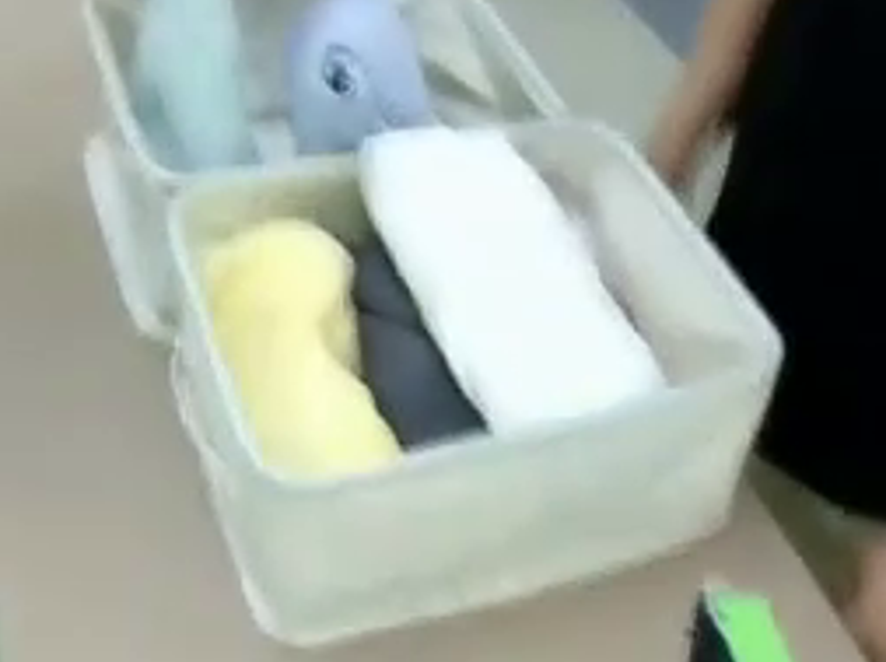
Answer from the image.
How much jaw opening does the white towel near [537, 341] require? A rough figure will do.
Approximately 98 millimetres.
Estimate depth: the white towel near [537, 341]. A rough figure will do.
Approximately 630 millimetres.
